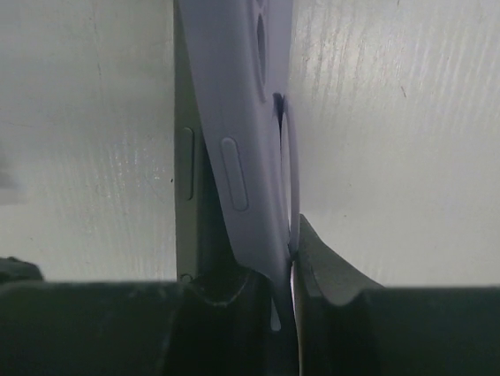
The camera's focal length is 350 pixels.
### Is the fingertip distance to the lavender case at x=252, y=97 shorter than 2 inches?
No

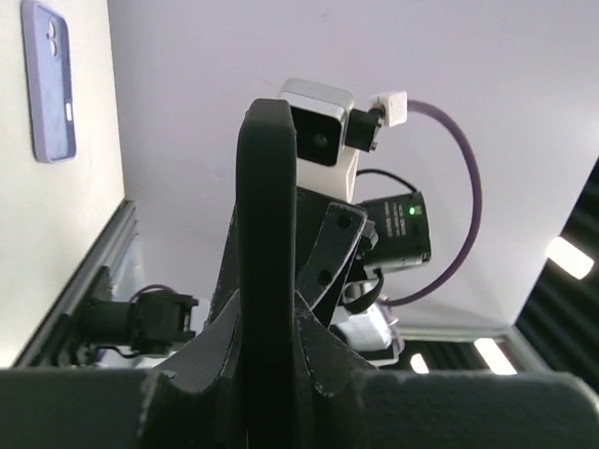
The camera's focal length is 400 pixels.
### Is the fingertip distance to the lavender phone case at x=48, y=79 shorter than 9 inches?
No

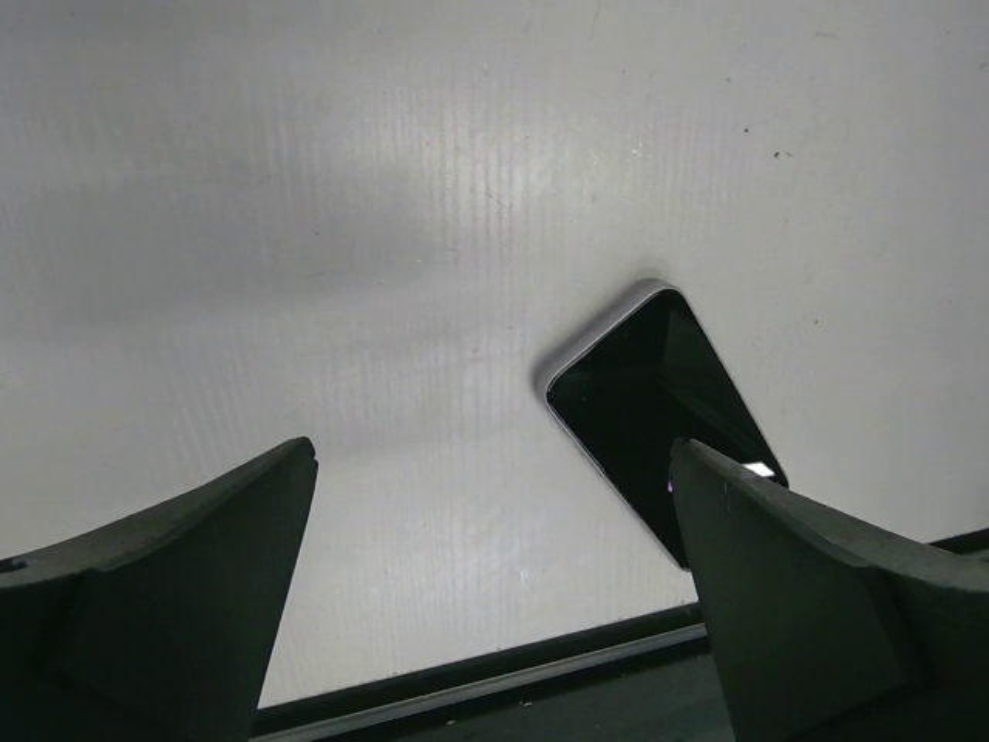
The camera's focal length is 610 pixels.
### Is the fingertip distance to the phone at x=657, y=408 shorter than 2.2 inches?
No

